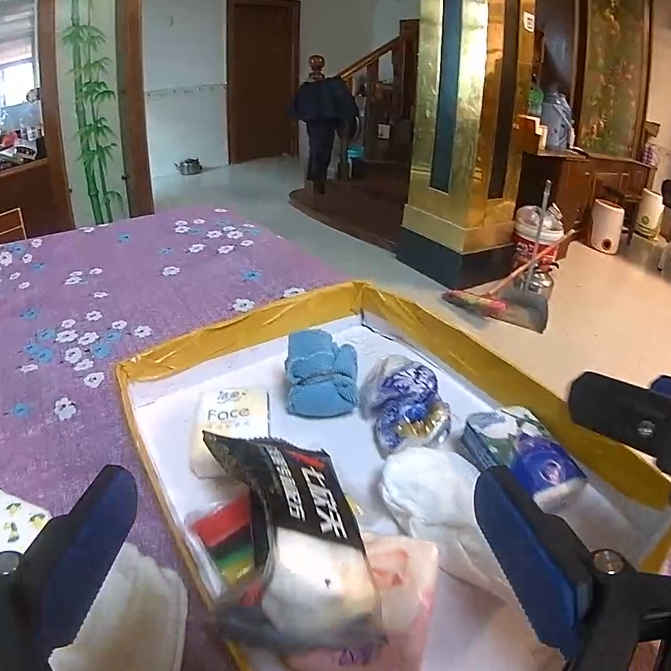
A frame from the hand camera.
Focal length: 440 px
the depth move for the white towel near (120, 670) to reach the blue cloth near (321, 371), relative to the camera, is farther
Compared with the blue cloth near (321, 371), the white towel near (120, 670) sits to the left in the photo.
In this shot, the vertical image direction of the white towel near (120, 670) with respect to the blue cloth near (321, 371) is down.
